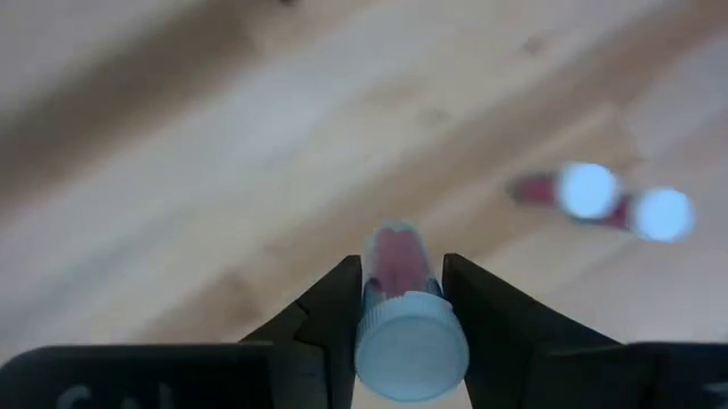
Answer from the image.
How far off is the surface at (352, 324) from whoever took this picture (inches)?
approximately 3.2 in
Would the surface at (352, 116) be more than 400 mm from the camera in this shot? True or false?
false
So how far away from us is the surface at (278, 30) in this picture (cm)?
approximately 22.1 cm
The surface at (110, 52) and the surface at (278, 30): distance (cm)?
approximately 9.9 cm
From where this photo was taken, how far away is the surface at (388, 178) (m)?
approximately 0.230 m
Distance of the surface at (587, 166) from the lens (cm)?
approximately 17.7 cm
